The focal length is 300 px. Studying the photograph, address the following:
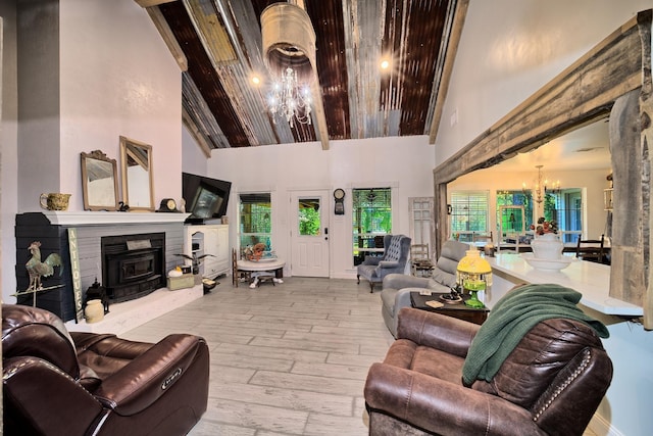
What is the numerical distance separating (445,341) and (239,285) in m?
4.33

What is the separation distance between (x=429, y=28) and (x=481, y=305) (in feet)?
12.7

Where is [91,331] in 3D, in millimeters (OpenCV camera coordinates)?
(-2478, 1193, 3109)

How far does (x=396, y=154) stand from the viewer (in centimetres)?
614

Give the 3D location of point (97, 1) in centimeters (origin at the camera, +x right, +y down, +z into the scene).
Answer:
(-273, -258, 352)

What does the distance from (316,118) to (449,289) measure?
3.96 metres

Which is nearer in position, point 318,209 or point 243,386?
point 243,386

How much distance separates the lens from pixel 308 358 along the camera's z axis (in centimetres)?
276

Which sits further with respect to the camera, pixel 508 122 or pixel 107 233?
pixel 107 233

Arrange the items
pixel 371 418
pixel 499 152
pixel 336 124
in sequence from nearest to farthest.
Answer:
pixel 371 418 → pixel 499 152 → pixel 336 124

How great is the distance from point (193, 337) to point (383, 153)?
5.20 meters

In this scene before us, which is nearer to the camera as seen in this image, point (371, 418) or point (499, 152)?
point (371, 418)

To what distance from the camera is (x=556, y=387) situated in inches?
47.9

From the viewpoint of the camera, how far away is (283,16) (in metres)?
2.66

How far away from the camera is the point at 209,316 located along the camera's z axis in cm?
388

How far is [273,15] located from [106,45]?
7.98ft

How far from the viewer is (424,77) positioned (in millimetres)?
4957

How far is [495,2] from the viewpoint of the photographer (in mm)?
2992

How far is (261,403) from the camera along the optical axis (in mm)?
2152

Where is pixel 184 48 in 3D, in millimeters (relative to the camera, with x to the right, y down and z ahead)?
(-2294, -2730, 4758)

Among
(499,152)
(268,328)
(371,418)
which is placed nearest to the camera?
(371,418)

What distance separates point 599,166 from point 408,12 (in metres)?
5.87

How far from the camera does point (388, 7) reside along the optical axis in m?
4.00
